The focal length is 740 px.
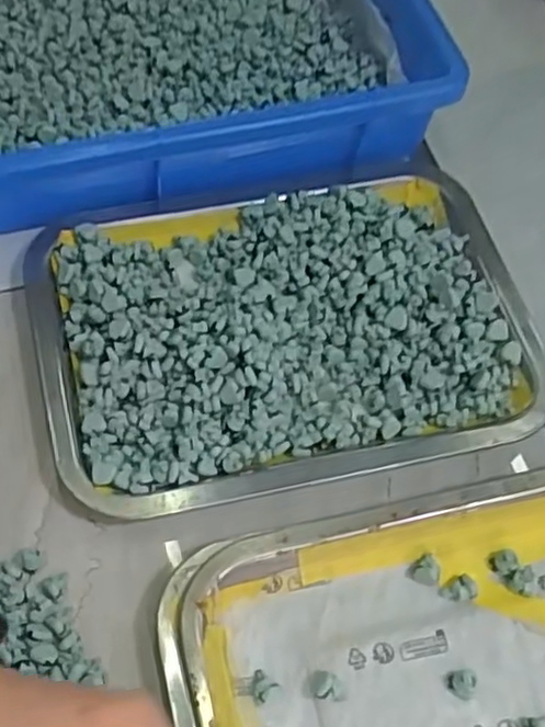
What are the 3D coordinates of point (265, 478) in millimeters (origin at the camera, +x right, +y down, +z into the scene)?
(-4, 59, 371)

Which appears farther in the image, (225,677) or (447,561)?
(447,561)

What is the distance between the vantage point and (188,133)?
0.438 meters

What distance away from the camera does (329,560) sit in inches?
13.71

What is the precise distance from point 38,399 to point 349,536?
0.602 feet

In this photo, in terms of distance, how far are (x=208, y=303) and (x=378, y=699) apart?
0.717ft

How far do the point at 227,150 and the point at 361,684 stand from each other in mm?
314

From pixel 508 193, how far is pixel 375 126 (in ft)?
0.394

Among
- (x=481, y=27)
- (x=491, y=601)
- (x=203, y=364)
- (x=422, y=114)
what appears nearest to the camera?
(x=491, y=601)

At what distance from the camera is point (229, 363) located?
0.396 m

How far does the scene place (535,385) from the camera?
0.427m

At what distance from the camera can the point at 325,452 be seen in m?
0.390

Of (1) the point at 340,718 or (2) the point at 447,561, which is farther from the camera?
(2) the point at 447,561

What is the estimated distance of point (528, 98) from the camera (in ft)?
2.011

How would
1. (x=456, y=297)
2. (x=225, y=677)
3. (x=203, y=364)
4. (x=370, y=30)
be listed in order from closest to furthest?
(x=225, y=677)
(x=203, y=364)
(x=456, y=297)
(x=370, y=30)

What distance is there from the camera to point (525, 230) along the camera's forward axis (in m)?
0.544

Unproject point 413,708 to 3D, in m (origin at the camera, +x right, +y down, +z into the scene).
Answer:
(0.063, 0.154, 0.318)

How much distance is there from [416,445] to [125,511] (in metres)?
0.155

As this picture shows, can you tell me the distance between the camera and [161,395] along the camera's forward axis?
38.8 centimetres

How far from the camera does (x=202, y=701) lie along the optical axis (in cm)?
29.6

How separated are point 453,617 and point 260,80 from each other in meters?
0.391

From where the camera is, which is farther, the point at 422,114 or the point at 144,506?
the point at 422,114

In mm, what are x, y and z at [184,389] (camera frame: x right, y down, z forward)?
(-46, 15, 385)
